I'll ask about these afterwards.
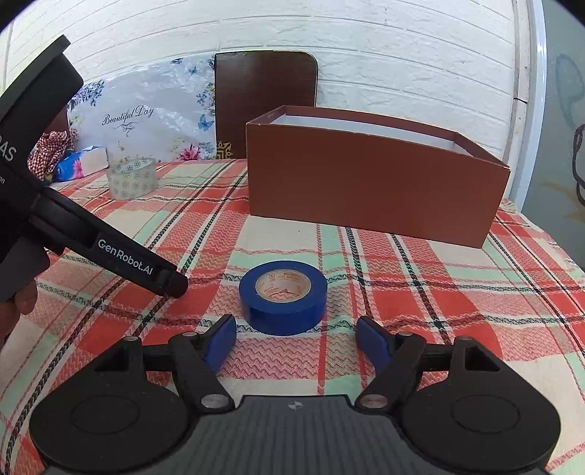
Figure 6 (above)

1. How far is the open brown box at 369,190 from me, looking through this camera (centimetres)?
26.3 centimetres
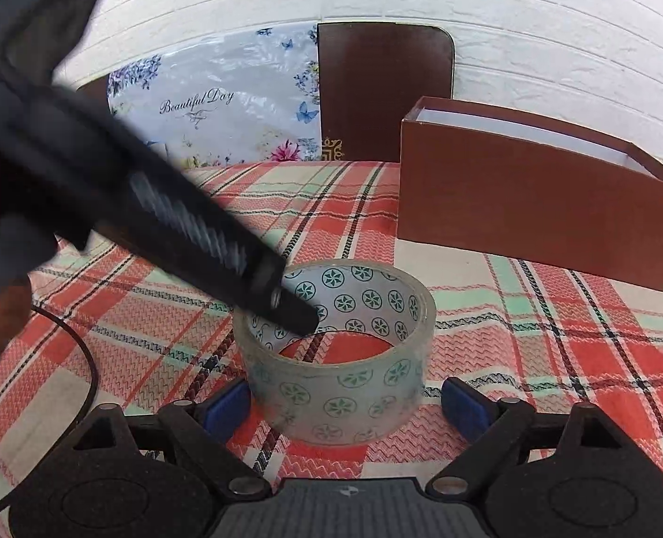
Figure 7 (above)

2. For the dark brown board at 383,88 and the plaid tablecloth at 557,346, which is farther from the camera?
the dark brown board
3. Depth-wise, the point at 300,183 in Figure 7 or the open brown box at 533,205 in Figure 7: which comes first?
the open brown box at 533,205 in Figure 7
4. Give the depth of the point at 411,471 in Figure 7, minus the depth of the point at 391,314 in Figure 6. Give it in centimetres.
-5.8 centimetres
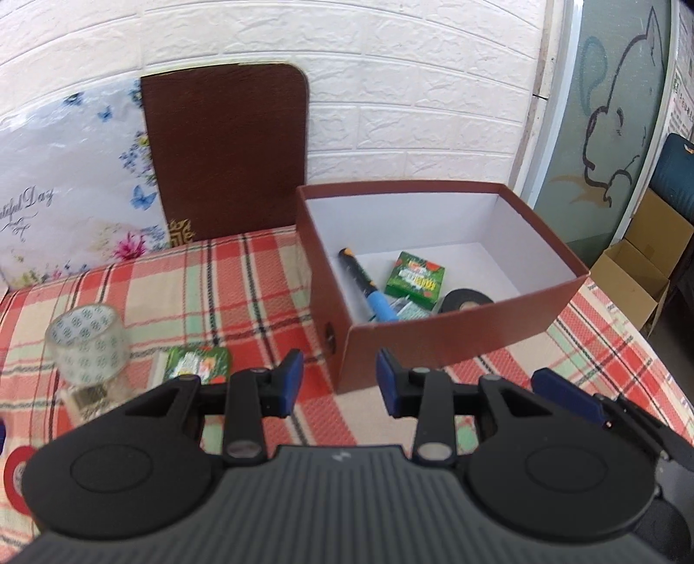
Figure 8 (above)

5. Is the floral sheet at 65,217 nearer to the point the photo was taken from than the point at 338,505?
no
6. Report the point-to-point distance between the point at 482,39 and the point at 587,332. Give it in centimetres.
50.2 centimetres
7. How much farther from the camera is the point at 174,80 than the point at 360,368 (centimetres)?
4.6 centimetres
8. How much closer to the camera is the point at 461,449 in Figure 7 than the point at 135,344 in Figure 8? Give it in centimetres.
17.0 centimetres
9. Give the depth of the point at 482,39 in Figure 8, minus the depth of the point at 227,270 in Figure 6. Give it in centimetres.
18.6 centimetres
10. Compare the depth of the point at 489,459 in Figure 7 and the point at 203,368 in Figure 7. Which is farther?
the point at 203,368 in Figure 7
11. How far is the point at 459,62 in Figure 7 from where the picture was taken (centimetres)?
46.1 centimetres
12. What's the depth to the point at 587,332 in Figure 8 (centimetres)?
34.7 centimetres
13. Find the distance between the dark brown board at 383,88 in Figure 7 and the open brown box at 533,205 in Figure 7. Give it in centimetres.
35.2 centimetres
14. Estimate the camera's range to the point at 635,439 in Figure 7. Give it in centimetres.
10.3 centimetres
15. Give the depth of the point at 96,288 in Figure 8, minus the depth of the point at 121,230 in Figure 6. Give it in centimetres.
7.0 centimetres
